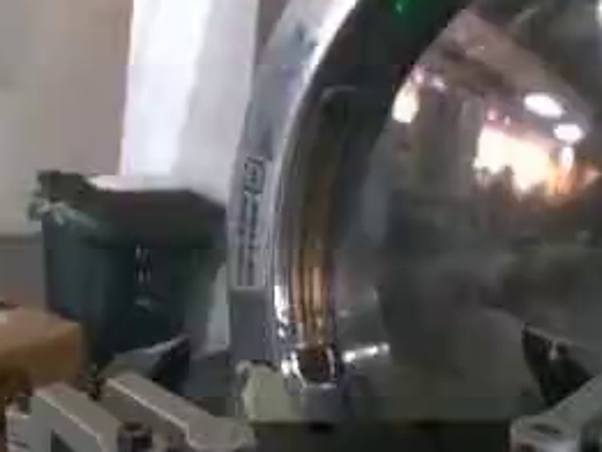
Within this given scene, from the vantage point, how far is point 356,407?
1.713 ft

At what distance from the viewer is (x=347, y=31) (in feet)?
1.542

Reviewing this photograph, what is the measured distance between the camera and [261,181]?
0.515m

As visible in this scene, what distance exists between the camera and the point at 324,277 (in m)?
0.528

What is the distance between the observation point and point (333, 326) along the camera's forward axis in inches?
20.92
